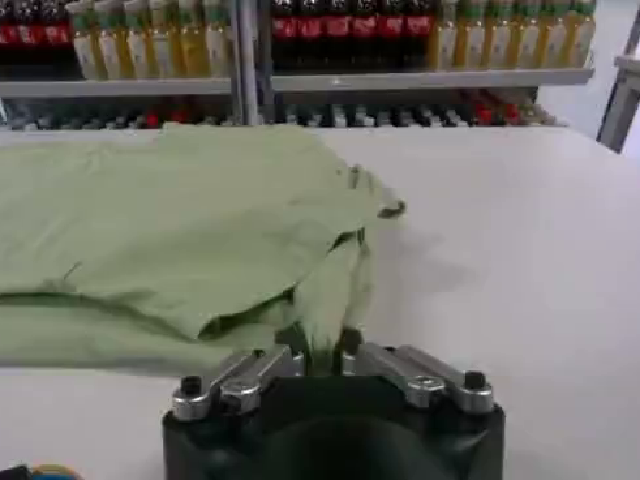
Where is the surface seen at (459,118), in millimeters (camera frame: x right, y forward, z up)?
(427, 1341, 373)

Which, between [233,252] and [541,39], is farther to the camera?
[541,39]

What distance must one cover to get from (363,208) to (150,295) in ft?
0.58

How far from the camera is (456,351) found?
0.22 meters

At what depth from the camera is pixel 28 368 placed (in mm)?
209

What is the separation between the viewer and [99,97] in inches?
56.33

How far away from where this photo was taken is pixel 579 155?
46.3cm

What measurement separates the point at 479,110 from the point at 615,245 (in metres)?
1.11

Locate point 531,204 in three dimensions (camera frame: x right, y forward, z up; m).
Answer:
(0.177, 0.365, 0.030)

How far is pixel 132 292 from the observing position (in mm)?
245

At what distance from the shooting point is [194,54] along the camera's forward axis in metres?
1.20

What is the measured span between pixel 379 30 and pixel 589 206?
0.97 m

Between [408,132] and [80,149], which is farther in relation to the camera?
[408,132]

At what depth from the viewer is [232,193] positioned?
1.248 ft

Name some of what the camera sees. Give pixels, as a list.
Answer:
- green fabric (330, 294)

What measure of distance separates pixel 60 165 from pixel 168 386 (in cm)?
34.4

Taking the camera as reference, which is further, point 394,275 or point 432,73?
point 432,73

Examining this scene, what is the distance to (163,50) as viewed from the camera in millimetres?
1182
